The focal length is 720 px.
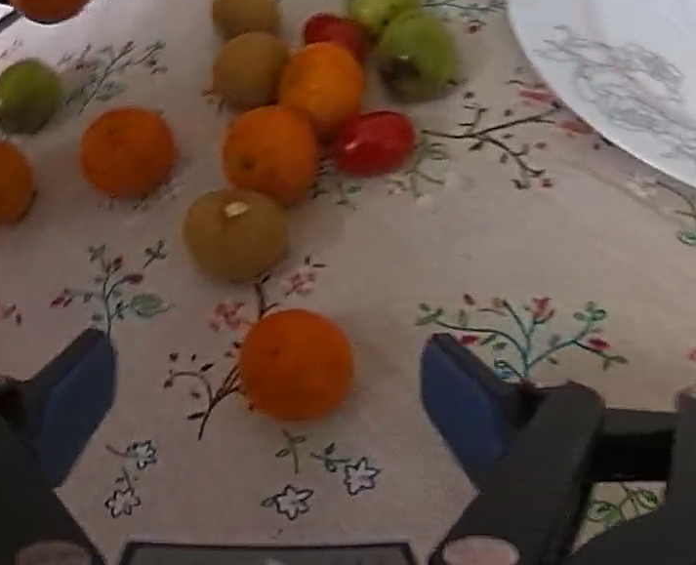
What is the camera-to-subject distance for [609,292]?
0.672 feet

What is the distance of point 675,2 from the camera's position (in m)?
0.261

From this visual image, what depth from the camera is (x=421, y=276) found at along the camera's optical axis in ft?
0.715

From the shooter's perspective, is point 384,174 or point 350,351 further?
point 384,174

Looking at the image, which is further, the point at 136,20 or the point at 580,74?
the point at 136,20

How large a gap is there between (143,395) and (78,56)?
173 millimetres

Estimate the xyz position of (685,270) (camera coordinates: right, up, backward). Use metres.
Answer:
(0.102, 0.001, -0.203)

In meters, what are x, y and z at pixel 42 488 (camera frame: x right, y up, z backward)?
(-0.030, -0.022, -0.068)

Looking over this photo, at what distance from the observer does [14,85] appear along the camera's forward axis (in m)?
0.263

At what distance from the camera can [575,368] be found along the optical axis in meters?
0.195

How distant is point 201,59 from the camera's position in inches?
11.14

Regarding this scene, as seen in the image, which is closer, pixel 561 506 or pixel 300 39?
pixel 561 506

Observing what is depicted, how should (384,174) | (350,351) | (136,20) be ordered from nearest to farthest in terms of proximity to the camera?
(350,351) → (384,174) → (136,20)

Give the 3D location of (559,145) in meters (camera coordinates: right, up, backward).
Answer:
(0.072, 0.044, -0.234)

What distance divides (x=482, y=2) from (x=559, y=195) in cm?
10.1

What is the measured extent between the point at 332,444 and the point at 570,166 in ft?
0.382

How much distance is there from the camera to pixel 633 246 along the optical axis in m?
0.210

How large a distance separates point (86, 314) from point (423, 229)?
0.368 feet

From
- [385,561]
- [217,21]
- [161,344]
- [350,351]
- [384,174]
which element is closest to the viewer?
[385,561]

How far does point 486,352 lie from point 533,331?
1.5cm

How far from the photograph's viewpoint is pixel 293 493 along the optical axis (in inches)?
7.47

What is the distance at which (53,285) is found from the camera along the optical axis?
23.6 centimetres

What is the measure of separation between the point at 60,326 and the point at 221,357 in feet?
0.192
